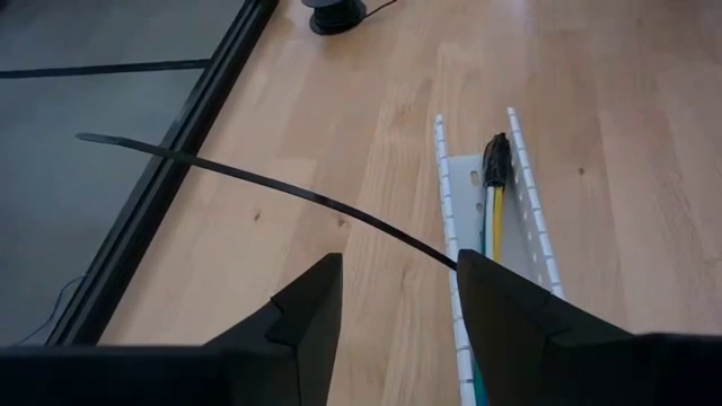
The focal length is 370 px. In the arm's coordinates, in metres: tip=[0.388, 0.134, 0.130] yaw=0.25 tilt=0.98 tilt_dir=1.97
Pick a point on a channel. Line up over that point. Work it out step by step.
Channel: pixel (452, 226)
Spot straight below the gripper: (428, 363)
Gap right in the image ~ 0.023 m
Gap up in the image ~ 0.060 m
Image right, in the arm's axes = (cos(yaw), sin(yaw)) = (cos(0.25), sin(0.25)) = (0.969, 0.247)
Image up, in the arm's axes = (-sin(yaw), cos(yaw)) = (-0.247, 0.969)
Move = gap right * image right + gap up * image up = 0.023 * (0.969, 0.247) + 0.060 * (-0.247, 0.969) = (0.007, 0.064) m
New position = tip + move = (0.388, 0.134) + (0.007, 0.064) = (0.395, 0.198) m
Distance to move = sqrt(0.007**2 + 0.064**2) = 0.064 m
Lined up before moving (within 0.02 m)? 0.064 >= 0.02, so no
